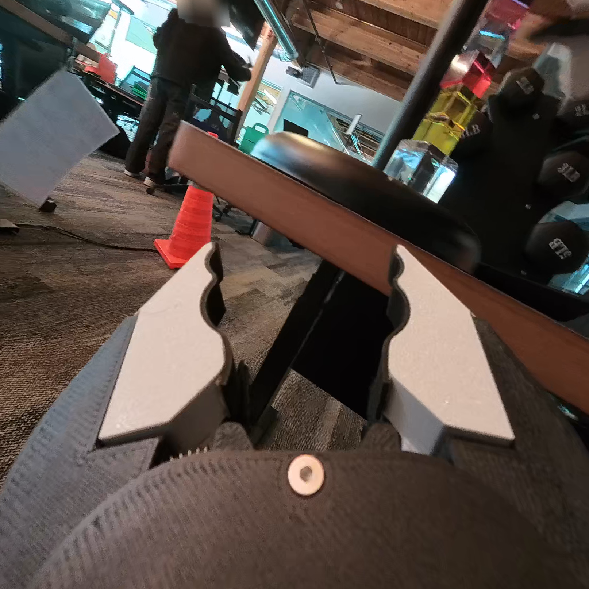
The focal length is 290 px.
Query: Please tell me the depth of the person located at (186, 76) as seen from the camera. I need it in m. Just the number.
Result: 2.452
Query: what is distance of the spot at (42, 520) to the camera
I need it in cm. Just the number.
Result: 5.3
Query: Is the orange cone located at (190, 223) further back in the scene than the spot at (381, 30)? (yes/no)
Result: no
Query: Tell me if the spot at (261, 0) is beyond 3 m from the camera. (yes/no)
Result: yes
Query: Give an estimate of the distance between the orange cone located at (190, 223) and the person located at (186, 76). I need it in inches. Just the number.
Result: 70.4
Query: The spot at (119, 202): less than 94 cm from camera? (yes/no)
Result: no
